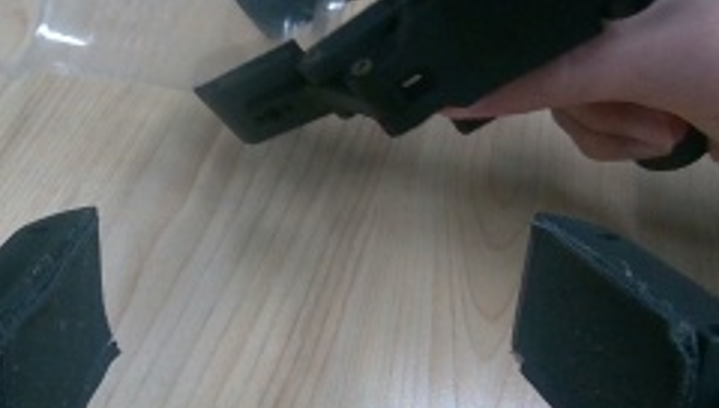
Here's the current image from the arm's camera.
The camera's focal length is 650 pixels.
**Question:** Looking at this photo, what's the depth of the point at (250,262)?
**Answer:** About 8.6 inches from the camera.

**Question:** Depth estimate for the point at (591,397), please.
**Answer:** The point at (591,397) sits about 3.5 inches away.

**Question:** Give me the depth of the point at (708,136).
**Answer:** I'd estimate 7.4 inches.

